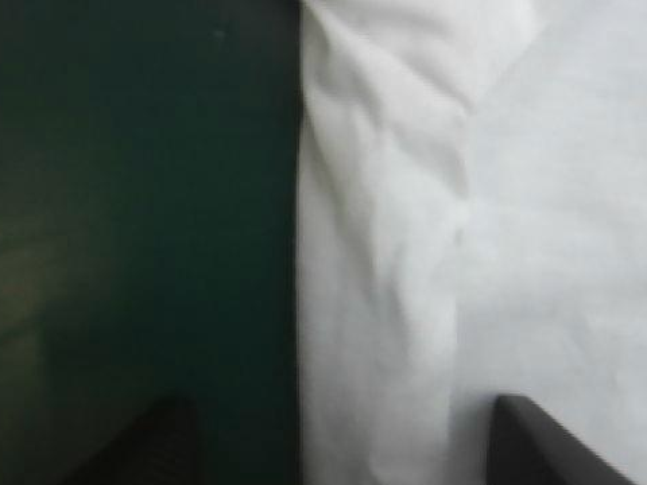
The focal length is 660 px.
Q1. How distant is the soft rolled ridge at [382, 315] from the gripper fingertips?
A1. 1.0 in

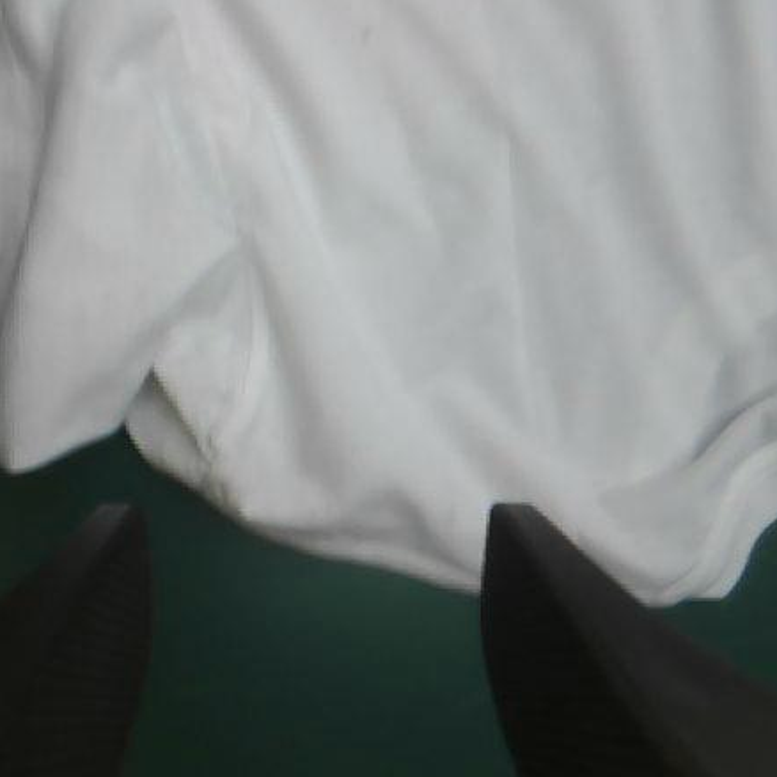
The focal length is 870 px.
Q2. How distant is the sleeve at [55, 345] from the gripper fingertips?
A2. 6.3 in

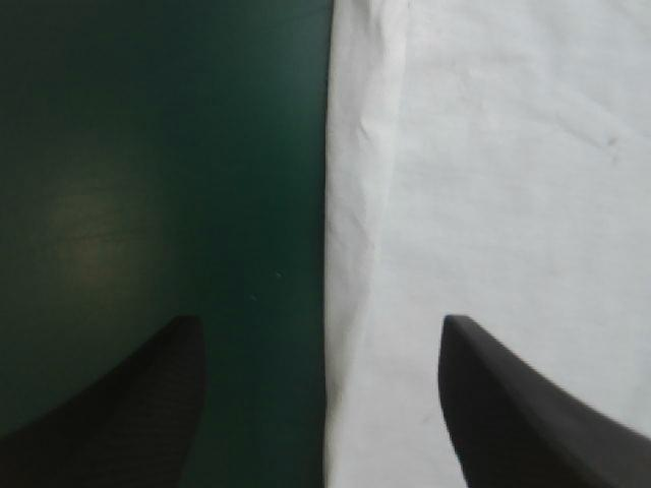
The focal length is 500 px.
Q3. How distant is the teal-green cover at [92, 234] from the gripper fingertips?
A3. 4.7 in

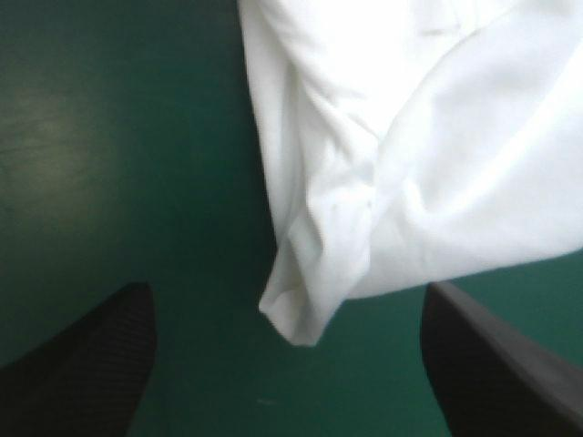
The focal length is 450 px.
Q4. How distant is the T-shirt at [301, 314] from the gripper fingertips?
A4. 0.7 in

